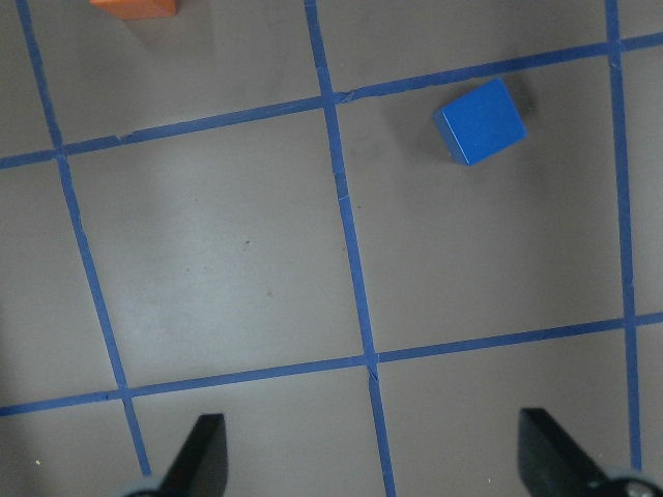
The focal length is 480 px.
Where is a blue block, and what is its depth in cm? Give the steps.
Position in the image: (480, 123)
Edge pixels: (465, 94), (495, 153)
Size in pixels = √((495 - 465)² + (153 - 94)²) = 66 px
Actual size ≈ 4.9 cm
Depth = focal length × actual size / size in pixels = 480 × 4.9 / 66 = 35.6 cm
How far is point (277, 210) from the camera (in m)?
0.43
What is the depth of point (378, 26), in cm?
39.7
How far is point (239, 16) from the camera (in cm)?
40.1
